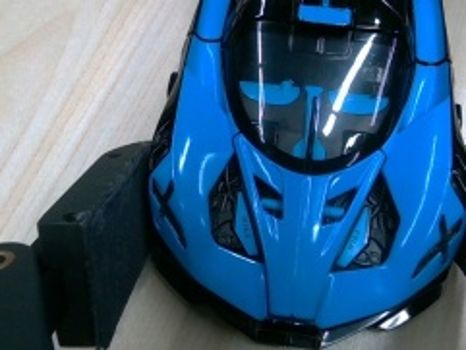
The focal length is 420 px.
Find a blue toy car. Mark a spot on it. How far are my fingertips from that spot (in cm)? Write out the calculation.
Where the fingertips would meet: at (297, 165), depth ~ 11.2 cm
Blue toy car: at (308, 175), depth ~ 7.7 cm
Ahead = object depth - fingertip depth = 7.7 - 11.2 = -3.5 cm
Right of the fingertips ~ -0.1 cm
Down from the fingertips ~ 0.0 cm
Straight-line distance = sqrt(ahead**2 + right**2 + down**2) = sqrt((-3.5)**2 + (-0.1)**2 + 0.0**2) = 3.5 cm
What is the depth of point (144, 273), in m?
0.093
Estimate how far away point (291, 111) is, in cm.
8.2
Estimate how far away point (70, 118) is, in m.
0.118
